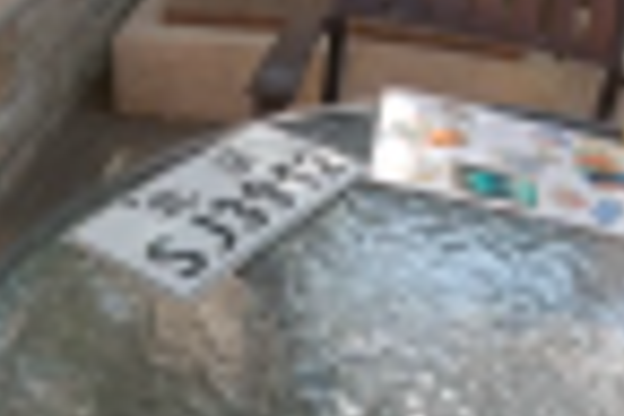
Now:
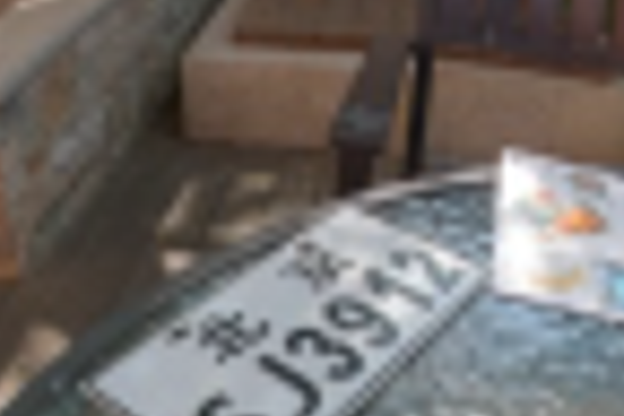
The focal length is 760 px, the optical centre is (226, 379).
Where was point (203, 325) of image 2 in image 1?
[148, 197]
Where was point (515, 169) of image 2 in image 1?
[395, 100]
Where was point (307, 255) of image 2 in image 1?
[226, 156]
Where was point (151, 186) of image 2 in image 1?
[83, 156]
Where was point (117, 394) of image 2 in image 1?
[87, 239]
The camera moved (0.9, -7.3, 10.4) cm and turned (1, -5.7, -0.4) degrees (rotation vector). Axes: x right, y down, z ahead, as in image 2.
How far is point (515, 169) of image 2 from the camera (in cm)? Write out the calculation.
In image 1: (395, 100)
Lens distortion: too large to triangulate
Depth by eye ≈ 42.2 cm
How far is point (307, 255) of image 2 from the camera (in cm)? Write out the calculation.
In image 1: (226, 156)
Lens distortion: too large to triangulate
Depth by eye ≈ 35.7 cm
